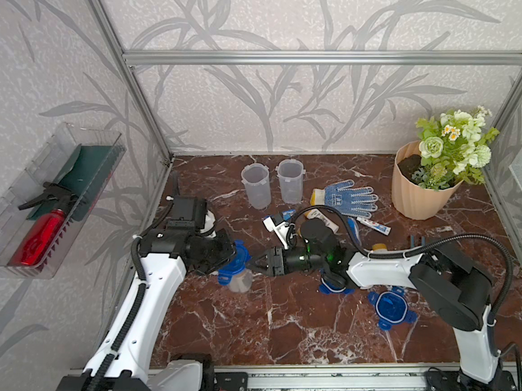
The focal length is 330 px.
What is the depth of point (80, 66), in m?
0.824
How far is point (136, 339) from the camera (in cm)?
42.6
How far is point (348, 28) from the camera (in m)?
0.921
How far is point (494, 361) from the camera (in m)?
0.634
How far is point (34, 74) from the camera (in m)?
0.685
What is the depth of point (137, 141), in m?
1.083
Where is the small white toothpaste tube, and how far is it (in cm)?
(386, 230), 101.7 cm
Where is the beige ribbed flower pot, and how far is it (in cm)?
(415, 201), 95.2 cm
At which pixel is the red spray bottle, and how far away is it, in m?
(37, 238), 0.597 m
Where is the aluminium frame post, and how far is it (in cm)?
(109, 34), 88.5 cm
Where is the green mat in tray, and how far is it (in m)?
(78, 185), 0.717 m
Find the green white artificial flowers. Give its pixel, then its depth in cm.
(456, 141), 85.8 cm
